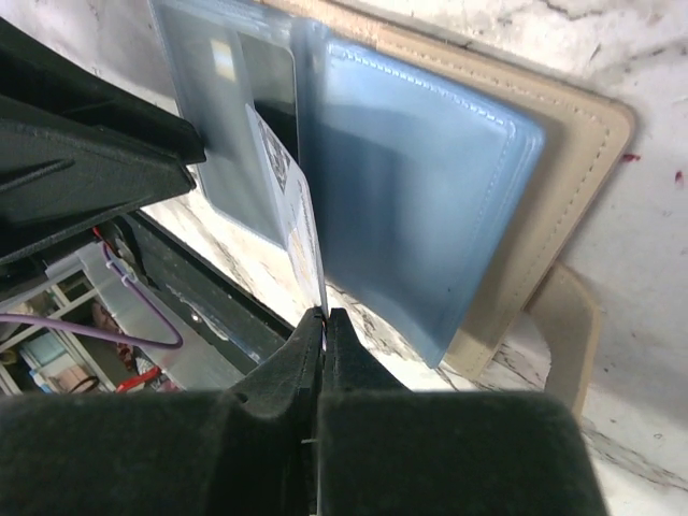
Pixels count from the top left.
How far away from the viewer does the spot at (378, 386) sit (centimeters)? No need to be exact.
approximately 8 centimeters
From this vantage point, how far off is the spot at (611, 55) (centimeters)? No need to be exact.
approximately 8 centimeters
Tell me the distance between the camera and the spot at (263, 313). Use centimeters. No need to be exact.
approximately 29 centimeters
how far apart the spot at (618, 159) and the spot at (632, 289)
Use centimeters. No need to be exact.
approximately 3 centimeters
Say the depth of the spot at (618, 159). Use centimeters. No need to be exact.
approximately 8 centimeters
